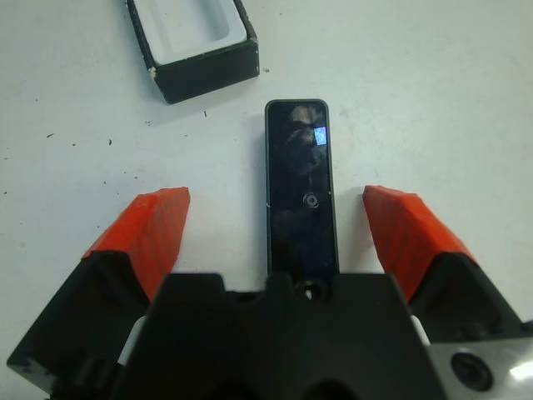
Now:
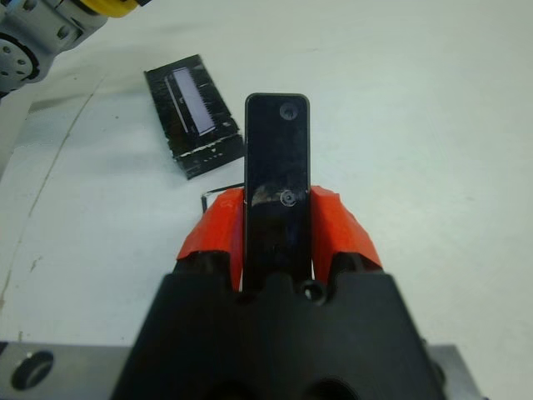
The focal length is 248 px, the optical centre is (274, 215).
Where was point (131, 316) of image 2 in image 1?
[45, 87]
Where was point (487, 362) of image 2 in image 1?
[446, 72]
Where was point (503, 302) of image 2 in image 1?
[460, 22]
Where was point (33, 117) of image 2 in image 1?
out of view
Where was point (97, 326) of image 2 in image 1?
[7, 106]
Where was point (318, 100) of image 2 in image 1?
out of view
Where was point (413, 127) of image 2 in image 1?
out of view
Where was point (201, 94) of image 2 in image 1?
out of view
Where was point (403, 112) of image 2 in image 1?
out of view
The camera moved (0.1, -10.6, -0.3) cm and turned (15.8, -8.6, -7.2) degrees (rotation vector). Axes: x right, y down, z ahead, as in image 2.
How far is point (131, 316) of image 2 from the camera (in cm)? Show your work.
In image 1: (45, 87)
Lens distortion: too large to triangulate
Depth by eye ≈ 16.0 cm
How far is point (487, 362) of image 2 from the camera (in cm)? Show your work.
In image 1: (446, 72)
Lens distortion: too large to triangulate
Depth by eye ≈ 13.1 cm
